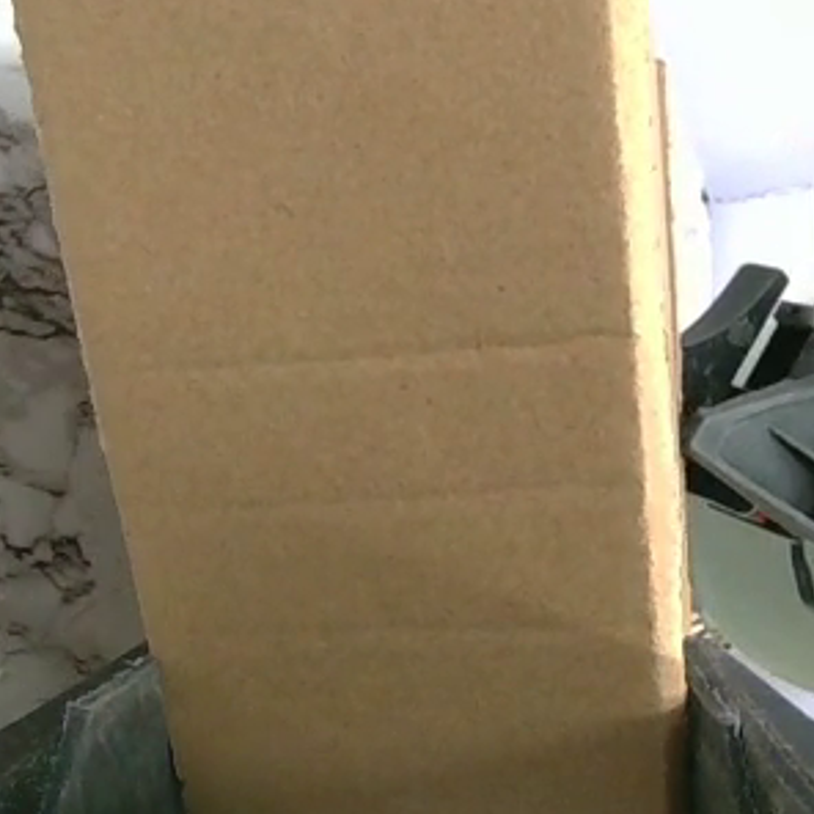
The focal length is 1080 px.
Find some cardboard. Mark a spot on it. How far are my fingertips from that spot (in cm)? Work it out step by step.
Where the fingertips would meet: at (430, 660), depth ≈ 14.9 cm
Cardboard: at (347, 86), depth ≈ 10.3 cm
Ahead = object depth - fingertip depth = 10.3 - 14.9 = -4.6 cm
Right of the fingertips ≈ -0.6 cm
Down from the fingertips ≈ -6.1 cm
Straight-line distance = √(ahead² + right² + down²) = √((-4.6)² + (-0.6)² + (-6.1)²) = 7.7 cm
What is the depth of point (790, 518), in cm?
38.2
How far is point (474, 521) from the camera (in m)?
0.11
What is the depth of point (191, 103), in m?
0.11
